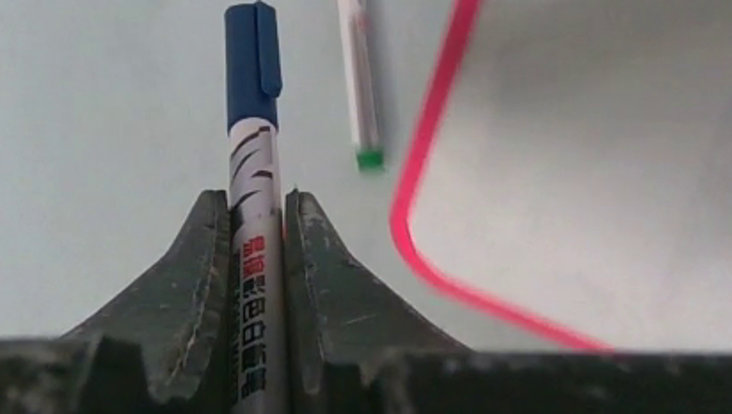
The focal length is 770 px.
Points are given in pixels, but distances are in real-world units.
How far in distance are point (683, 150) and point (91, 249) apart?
196 mm

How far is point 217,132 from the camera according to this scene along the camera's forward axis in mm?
274

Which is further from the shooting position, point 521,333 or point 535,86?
point 521,333

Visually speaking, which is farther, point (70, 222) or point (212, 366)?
point (70, 222)

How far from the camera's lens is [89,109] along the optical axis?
279 mm

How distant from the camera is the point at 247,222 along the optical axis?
4.91 inches

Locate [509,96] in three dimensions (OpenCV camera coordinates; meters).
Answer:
(0.035, -0.027, 0.192)

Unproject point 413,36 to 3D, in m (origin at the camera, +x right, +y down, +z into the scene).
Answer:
(0.016, -0.061, 0.273)

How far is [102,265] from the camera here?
27.3 cm

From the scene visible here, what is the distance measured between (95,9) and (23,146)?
0.197 feet

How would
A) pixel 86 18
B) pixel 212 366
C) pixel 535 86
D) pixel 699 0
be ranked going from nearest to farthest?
pixel 212 366
pixel 699 0
pixel 535 86
pixel 86 18

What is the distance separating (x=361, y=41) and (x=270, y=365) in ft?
0.582

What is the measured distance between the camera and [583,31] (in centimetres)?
17.6

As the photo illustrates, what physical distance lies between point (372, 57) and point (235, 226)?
0.526 feet

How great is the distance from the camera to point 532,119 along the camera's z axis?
19.5 centimetres

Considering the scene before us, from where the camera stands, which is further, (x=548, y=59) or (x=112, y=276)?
(x=112, y=276)

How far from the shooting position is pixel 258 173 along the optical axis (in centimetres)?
13.1

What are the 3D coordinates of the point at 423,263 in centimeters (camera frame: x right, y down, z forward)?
(1.6, 1.7, 23.8)

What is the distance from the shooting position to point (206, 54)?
27.7 cm

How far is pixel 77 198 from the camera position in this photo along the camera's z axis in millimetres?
276

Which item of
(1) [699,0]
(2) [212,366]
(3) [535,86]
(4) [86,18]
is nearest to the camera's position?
(2) [212,366]

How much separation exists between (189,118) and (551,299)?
0.454ft
